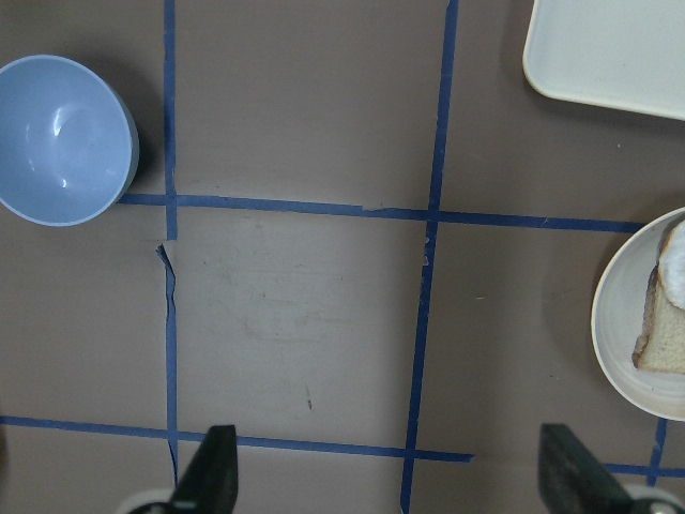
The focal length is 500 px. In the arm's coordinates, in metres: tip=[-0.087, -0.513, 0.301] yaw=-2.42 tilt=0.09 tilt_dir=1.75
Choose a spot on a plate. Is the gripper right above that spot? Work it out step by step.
Plate: pixel (657, 393)
Spot straight below the gripper: (374, 260)
Error right in the picture ≈ 0.265 m
Error up in the picture ≈ -0.124 m
Picture right, in the arm's axes = (cos(yaw), sin(yaw)) = (cos(-2.42), sin(-2.42)) = (-0.751, -0.661)
Picture up, in the arm's axes = (-sin(yaw), cos(yaw)) = (0.661, -0.751)
Move = error right × picture right + error up × picture up = 0.265 × (-0.751, -0.661) + (-0.124) × (0.661, -0.751) = (-0.281, -0.082) m
Target = tip + move = (-0.087, -0.513) + (-0.281, -0.082) = (-0.368, -0.595) m
Length of the move = √((-0.281)² + (-0.082)²) = 0.293 m
Lined up (within 0.02 m)? 0.293 ≥ 0.02, so no
